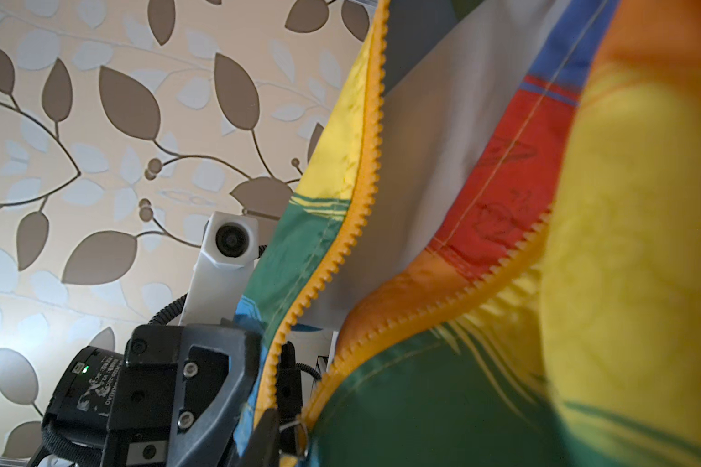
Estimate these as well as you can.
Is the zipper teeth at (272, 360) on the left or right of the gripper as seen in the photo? left
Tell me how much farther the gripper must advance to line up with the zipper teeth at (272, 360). 25 mm
